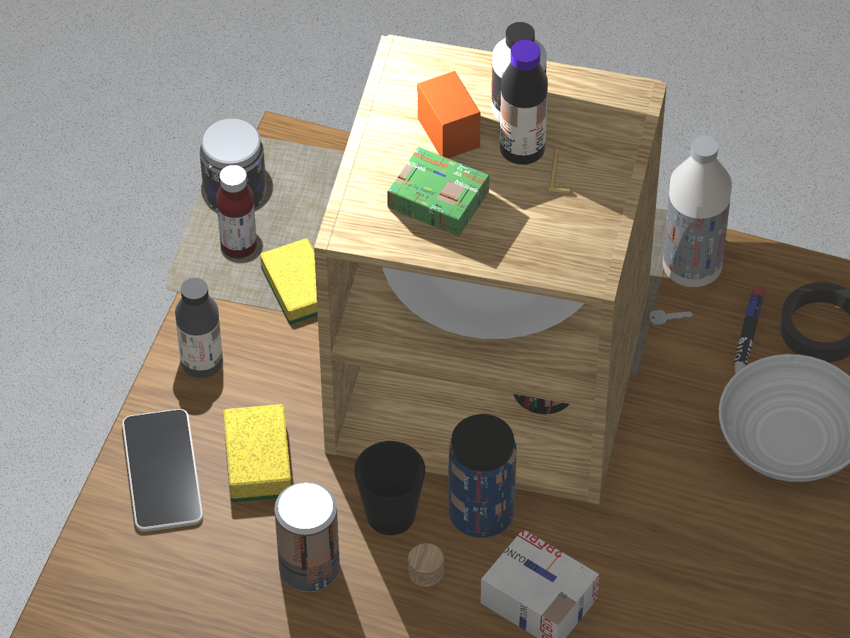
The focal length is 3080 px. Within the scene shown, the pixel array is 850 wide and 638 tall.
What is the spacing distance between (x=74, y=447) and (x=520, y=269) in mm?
1267

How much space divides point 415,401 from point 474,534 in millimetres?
188

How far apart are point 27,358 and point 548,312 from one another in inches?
48.70

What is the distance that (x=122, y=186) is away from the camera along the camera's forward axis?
4.510 metres

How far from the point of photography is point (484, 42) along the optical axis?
4.679 m

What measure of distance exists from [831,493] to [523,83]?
0.625 meters

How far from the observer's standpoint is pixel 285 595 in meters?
3.326

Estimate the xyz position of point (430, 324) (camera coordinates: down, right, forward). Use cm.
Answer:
(0.6, 0.6, 330.7)

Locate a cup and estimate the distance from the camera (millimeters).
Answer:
(389, 485), 3389 millimeters

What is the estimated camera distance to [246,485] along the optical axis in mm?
3376

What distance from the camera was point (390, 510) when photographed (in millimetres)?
3320

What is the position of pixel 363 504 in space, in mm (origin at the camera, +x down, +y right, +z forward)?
(202, -68, 3355)

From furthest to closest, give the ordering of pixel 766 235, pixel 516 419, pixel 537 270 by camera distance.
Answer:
pixel 766 235 > pixel 516 419 > pixel 537 270

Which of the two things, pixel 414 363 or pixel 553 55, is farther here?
pixel 553 55

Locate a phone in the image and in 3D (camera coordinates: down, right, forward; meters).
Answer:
(162, 470), at (0.168, -0.291, 3.416)

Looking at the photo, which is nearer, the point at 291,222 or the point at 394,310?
the point at 394,310

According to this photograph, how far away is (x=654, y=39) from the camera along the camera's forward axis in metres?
4.681

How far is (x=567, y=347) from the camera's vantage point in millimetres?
3288

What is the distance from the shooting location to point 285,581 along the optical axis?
333.0 cm
